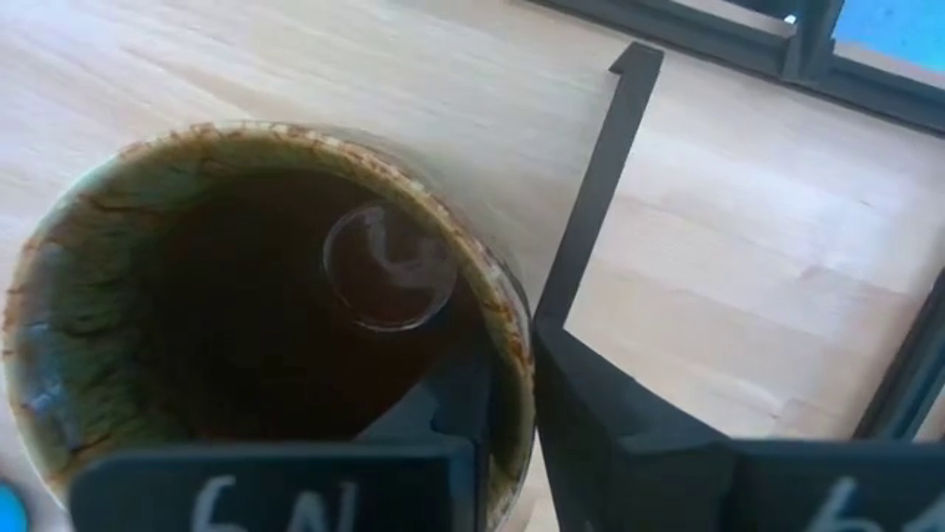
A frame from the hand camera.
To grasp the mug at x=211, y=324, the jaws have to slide left.
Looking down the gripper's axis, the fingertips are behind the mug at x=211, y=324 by 2 cm.
